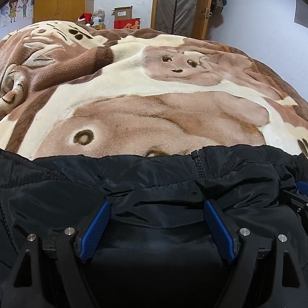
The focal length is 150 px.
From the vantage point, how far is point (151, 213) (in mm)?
107

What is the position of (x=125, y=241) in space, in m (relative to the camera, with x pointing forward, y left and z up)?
(0.094, 0.022, -0.065)

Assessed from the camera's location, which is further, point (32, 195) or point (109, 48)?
point (109, 48)

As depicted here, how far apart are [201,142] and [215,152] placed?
0.170 ft

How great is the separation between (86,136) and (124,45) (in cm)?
36.4

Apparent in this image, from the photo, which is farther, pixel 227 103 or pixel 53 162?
pixel 227 103

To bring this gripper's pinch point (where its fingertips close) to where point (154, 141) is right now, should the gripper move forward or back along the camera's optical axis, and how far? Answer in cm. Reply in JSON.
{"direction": "forward", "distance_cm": 5.9}

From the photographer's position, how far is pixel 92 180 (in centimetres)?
12.9

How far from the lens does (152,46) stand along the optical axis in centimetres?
37.8

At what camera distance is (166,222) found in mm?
104

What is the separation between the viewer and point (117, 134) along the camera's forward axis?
0.639 ft

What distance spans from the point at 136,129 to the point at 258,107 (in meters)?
0.28

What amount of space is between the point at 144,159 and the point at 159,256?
8.7 centimetres

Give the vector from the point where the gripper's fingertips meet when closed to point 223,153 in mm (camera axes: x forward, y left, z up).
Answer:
(8, -68, 43)

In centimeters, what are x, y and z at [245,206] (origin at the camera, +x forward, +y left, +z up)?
(10.1, -7.8, -4.4)

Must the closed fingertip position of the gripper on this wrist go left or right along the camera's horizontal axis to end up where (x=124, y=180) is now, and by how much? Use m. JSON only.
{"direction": "left", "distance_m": 0.029}

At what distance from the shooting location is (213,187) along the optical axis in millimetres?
111

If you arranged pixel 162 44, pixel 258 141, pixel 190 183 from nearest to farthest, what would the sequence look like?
pixel 190 183
pixel 258 141
pixel 162 44

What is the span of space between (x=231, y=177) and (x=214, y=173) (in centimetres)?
1.7

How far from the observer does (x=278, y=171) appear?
119mm

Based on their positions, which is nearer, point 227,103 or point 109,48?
point 227,103

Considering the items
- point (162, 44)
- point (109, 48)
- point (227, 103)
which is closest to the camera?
point (227, 103)

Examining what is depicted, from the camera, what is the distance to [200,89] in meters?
0.28

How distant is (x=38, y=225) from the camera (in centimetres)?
8.8

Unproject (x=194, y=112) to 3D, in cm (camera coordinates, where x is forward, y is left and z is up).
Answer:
(22.1, -6.5, 6.6)

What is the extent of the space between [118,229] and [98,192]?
39 millimetres

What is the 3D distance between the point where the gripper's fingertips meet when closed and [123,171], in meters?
0.04
